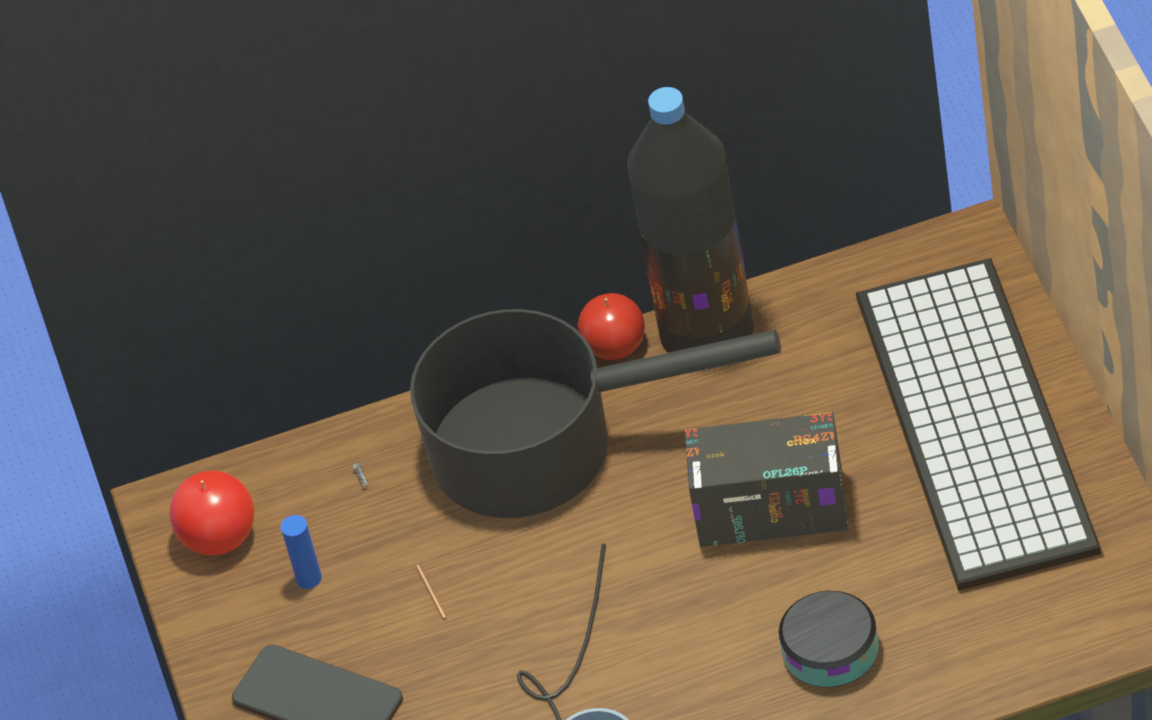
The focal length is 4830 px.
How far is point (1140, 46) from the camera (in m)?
5.581
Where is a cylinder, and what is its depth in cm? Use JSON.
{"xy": [301, 552], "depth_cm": 429.8}
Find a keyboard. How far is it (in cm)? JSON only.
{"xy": [976, 425], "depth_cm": 433.3}
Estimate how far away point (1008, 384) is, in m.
4.363
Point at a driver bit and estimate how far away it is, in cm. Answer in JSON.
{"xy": [431, 591], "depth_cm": 431.2}
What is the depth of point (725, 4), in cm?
457.6
